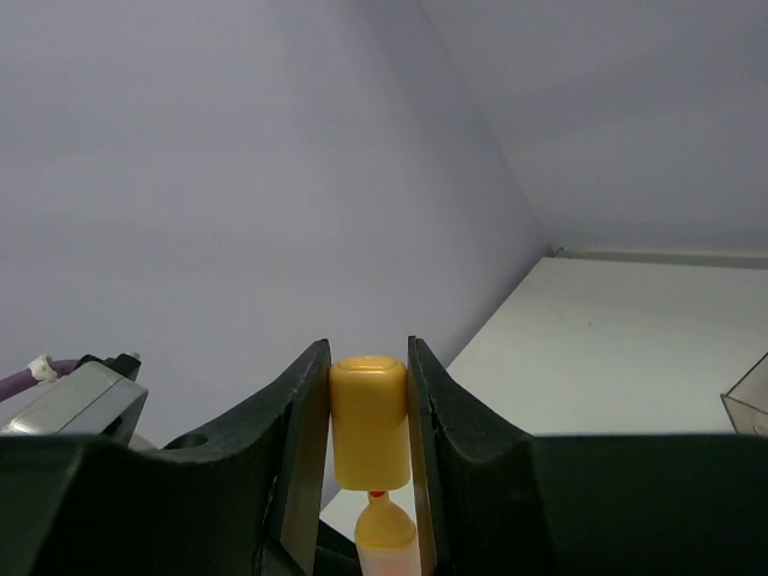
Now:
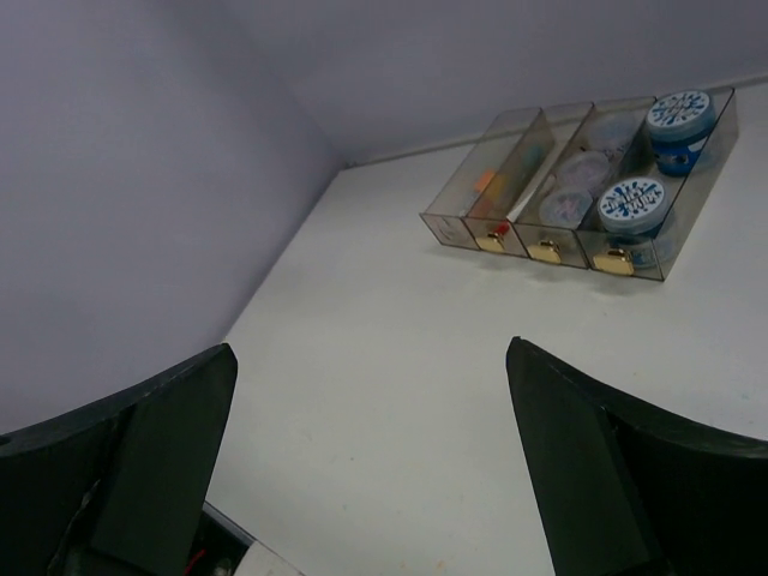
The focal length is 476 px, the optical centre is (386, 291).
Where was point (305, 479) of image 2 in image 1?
out of view
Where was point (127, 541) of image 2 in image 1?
on the gripper
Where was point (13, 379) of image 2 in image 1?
hidden
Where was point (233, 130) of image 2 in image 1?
[431, 197]
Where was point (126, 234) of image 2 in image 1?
[291, 312]
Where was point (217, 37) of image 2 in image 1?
[434, 88]
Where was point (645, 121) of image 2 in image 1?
out of view
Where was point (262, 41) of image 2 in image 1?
[484, 95]
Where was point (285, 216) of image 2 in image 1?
[469, 304]
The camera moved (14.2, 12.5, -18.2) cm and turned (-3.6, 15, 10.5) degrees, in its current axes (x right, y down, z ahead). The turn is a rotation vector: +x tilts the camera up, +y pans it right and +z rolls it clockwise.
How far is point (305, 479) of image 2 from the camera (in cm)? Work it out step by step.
Match in image 1: out of view, so can't triangulate
Depth ≈ 56.8 cm
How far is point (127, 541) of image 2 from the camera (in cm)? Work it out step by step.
Match in image 1: it moves with the camera, so can't triangulate
Depth ≈ 8.8 cm
